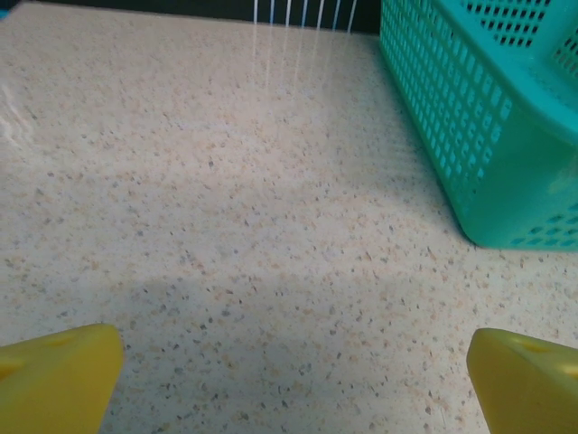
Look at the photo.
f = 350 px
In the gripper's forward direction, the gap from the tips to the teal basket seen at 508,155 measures 92 millimetres.
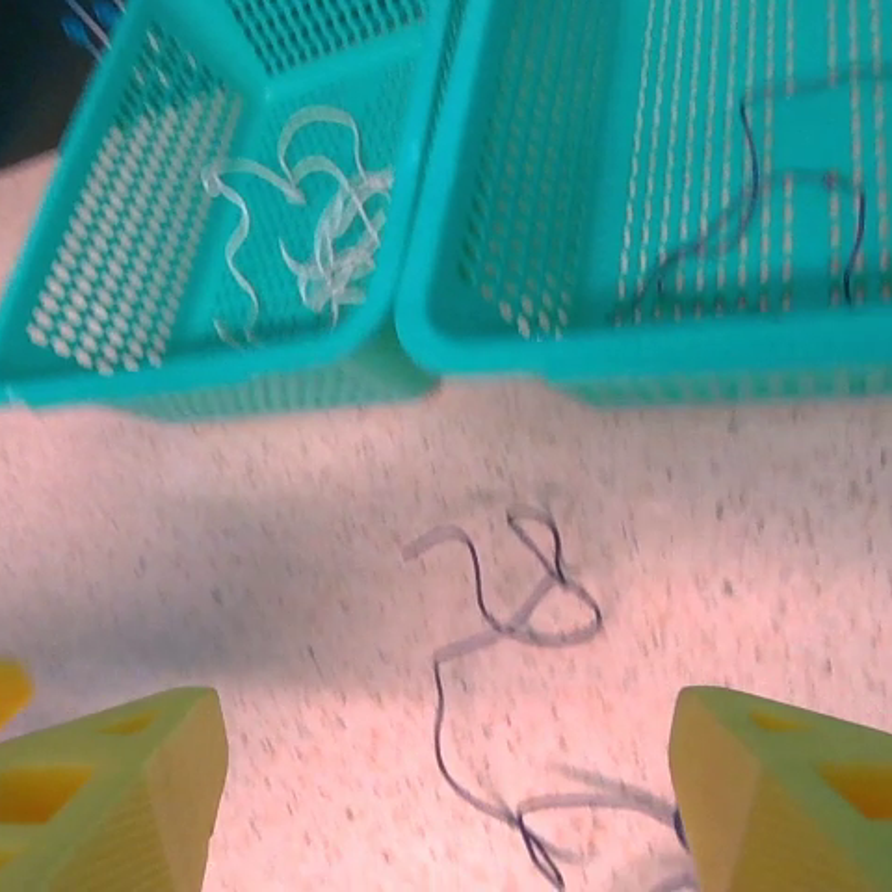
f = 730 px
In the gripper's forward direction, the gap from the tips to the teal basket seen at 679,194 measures 303 millimetres.
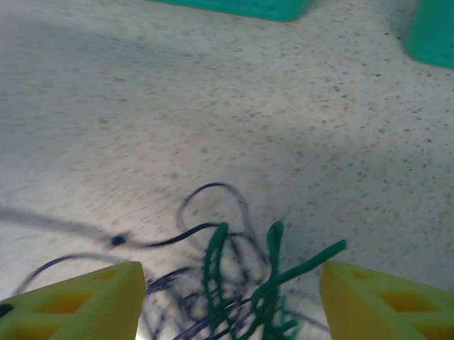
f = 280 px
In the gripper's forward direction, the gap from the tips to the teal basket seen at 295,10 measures 146 millimetres.
